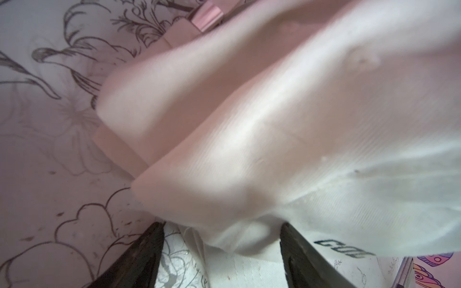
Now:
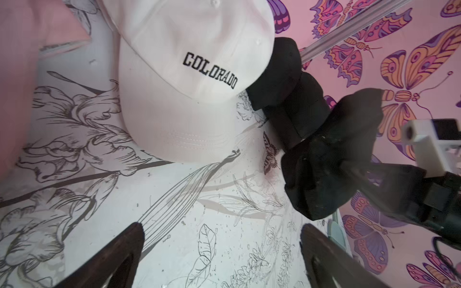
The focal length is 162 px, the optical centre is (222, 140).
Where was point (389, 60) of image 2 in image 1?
out of view
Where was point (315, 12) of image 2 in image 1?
out of view
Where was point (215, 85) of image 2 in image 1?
out of view
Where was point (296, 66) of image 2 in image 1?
out of view
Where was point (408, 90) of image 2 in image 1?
out of view
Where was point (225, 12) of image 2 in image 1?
out of view
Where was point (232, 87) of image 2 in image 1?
out of view
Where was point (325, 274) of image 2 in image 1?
on the gripper
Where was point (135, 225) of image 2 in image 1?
on the gripper
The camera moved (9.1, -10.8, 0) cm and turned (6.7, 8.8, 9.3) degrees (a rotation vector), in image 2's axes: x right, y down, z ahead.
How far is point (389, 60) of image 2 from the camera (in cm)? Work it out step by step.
In image 1: out of view, so can't triangulate
Depth by eye ≈ 49.7 cm
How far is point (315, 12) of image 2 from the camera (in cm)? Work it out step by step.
In image 1: out of view, so can't triangulate
Depth by eye ≈ 46.0 cm
